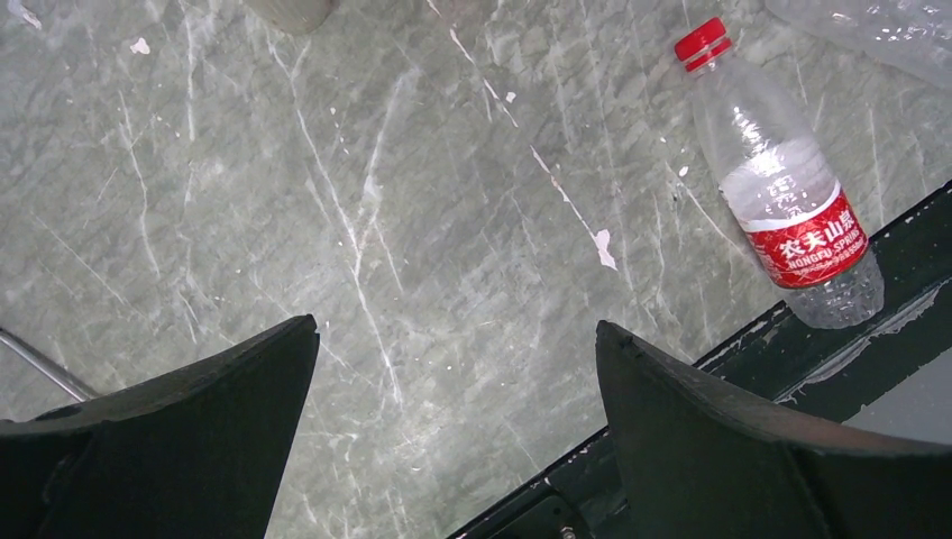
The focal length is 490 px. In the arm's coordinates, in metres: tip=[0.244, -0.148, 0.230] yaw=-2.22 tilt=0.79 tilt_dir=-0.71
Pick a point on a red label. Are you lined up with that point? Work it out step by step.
Red label: pixel (807, 252)
Spot straight below the gripper: (448, 266)
Gap right in the image ~ 0.241 m
Gap up in the image ~ 0.017 m
Image right, in the arm's axes = (cos(yaw), sin(yaw)) = (cos(-2.22), sin(-2.22)) = (-0.605, -0.797)
Image up, in the arm's axes = (-sin(yaw), cos(yaw)) = (0.797, -0.605)
Move = gap right * image right + gap up * image up = 0.241 * (-0.605, -0.797) + 0.017 * (0.797, -0.605) = (-0.132, -0.202) m
Target = tip + move = (0.244, -0.148) + (-0.132, -0.202) = (0.112, -0.350) m
Distance to move = sqrt((-0.132)**2 + (-0.202)**2) = 0.241 m
Lined up (within 0.02 m)? 0.241 >= 0.02, so no
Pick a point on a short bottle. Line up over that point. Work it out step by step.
Short bottle: pixel (781, 190)
Spot straight below the gripper: (448, 266)
Gap right in the image ~ 0.219 m
Gap up in the image ~ 0.058 m
Image right, in the arm's axes = (cos(yaw), sin(yaw)) = (cos(-2.22), sin(-2.22)) = (-0.605, -0.797)
Image up, in the arm's axes = (-sin(yaw), cos(yaw)) = (0.797, -0.605)
Move = gap right * image right + gap up * image up = 0.219 * (-0.605, -0.797) + 0.058 * (0.797, -0.605) = (-0.086, -0.210) m
Target = tip + move = (0.244, -0.148) + (-0.086, -0.210) = (0.158, -0.358) m
Distance to move = sqrt((-0.086)**2 + (-0.210)**2) = 0.227 m
Lined up before moving (within 0.02 m)? 0.227 >= 0.02, so no
